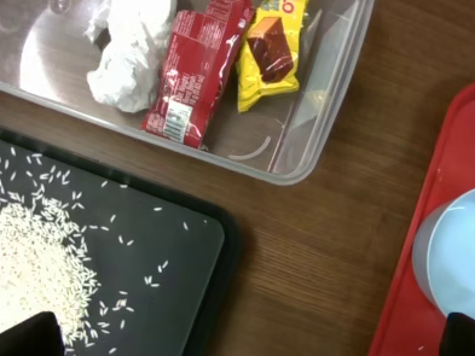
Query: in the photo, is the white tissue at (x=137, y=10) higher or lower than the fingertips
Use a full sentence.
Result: In the photo, the white tissue at (x=137, y=10) appears higher than the fingertips.
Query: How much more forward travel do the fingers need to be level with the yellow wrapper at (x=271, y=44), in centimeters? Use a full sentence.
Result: For the fingertips to be even with the yellow wrapper at (x=271, y=44), the arm must advance 23 centimeters.
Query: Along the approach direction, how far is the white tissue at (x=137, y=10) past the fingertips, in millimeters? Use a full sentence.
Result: For the fingertips to be even with the white tissue at (x=137, y=10), the arm must advance 234 millimeters.
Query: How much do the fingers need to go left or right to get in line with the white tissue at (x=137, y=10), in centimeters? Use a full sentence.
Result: Lining my fingers up with the white tissue at (x=137, y=10) takes a sideways move of 8 centimeters left.
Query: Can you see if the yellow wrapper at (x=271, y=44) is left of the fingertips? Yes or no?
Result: No
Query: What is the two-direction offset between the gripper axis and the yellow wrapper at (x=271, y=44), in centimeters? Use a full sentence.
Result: To center the yellow wrapper at (x=271, y=44) on the tool axis, the gripper moves 1 centimeter right and 5 centimeters up.
